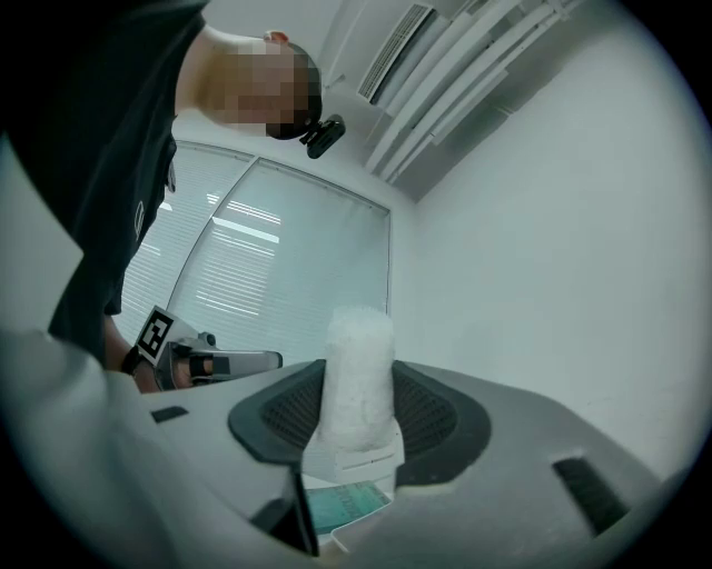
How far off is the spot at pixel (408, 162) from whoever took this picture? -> 133.5 cm
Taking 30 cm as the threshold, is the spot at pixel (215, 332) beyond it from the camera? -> yep
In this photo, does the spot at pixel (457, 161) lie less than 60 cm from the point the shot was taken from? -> nope
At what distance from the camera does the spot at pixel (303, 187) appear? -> 109.5 cm
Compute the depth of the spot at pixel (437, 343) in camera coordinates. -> 89.7 cm
